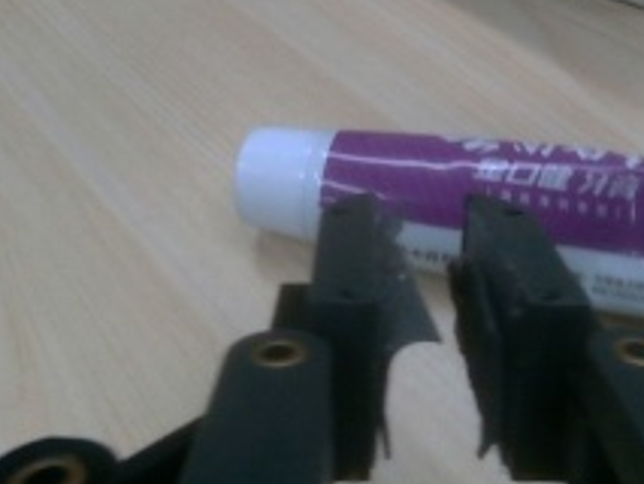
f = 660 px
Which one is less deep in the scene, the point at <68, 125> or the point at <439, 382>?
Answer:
The point at <439, 382>
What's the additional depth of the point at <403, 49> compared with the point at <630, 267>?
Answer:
7.2 centimeters
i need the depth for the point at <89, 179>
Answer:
20.4 centimeters
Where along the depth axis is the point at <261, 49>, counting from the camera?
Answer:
22.6 centimeters
